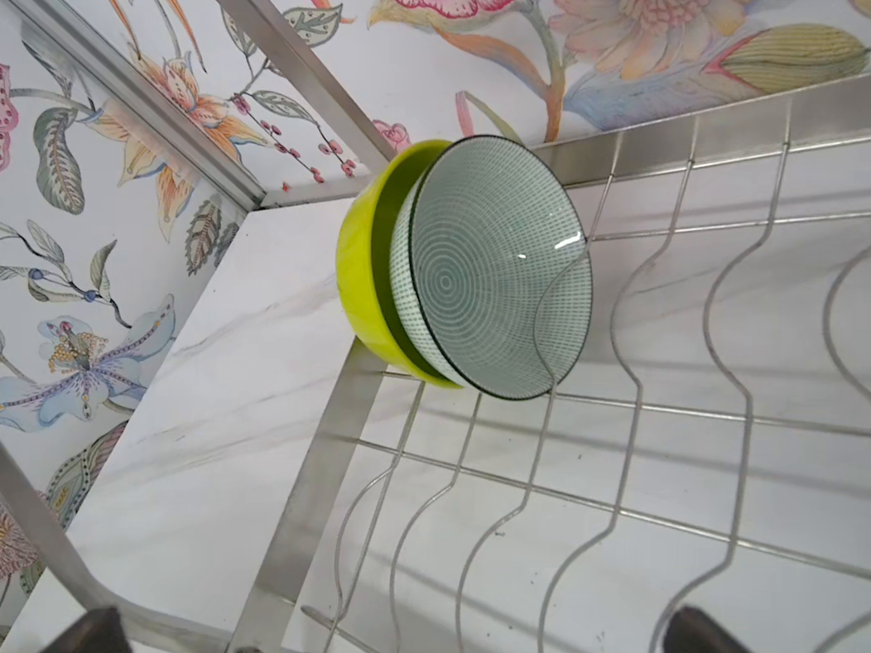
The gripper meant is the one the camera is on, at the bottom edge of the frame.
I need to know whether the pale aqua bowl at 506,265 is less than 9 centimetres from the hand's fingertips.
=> no
